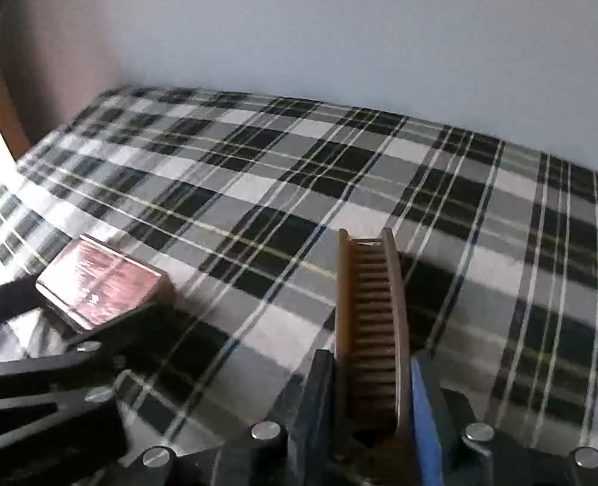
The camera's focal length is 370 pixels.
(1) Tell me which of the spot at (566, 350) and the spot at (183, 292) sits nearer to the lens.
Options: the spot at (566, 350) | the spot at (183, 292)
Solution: the spot at (566, 350)
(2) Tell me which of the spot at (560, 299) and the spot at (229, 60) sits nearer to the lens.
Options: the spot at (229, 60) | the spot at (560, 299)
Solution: the spot at (560, 299)
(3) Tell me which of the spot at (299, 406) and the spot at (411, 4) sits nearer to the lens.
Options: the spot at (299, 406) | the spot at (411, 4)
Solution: the spot at (299, 406)
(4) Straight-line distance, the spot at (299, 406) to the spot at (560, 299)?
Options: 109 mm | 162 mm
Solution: 109 mm
